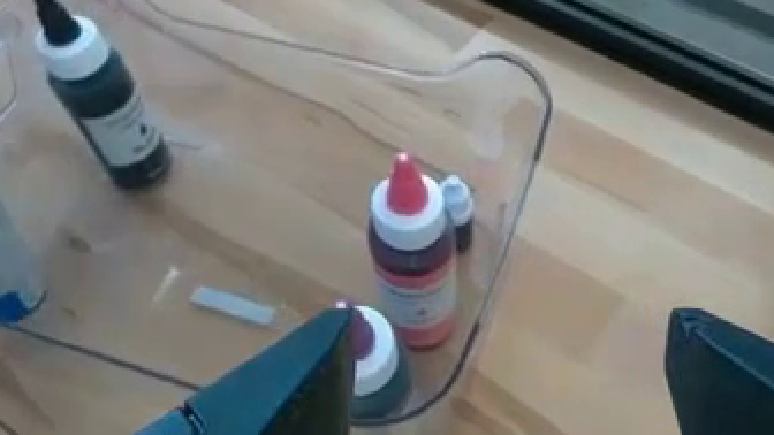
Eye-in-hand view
**Question:** does the bottle at 88,77 fall within 20 cm of gripper tips
Answer in JSON.
**Answer:** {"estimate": false}

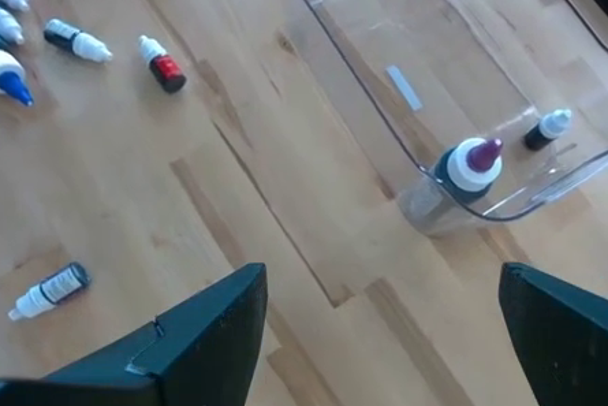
**Question:** does the pink nozzle fall within 8 cm of gripper tips
Answer in JSON.
**Answer:** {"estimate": false}

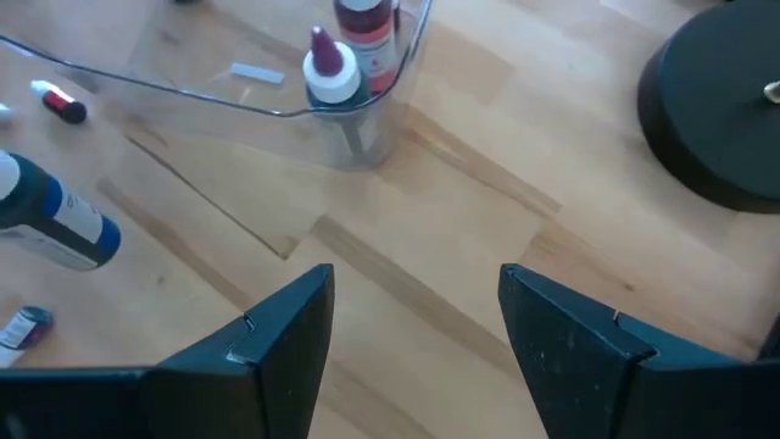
**Question:** does the bottle at 53,223 fall within 8 cm of gripper tips
Answer in JSON.
**Answer:** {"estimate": false}

